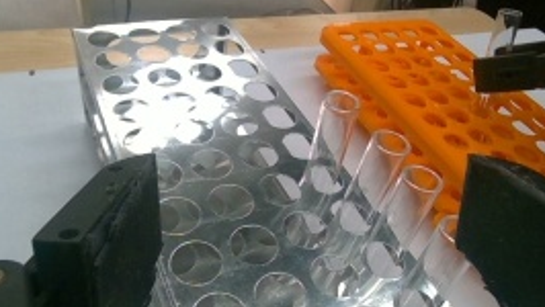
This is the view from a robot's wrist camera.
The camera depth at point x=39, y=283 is 0.06 m.
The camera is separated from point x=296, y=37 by 0.50 m.
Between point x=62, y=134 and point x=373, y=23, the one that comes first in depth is point x=62, y=134.
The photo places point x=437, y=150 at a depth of 0.28 m.
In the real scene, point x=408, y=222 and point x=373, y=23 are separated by 0.28 m, point to point.
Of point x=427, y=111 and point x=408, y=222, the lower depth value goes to point x=408, y=222.
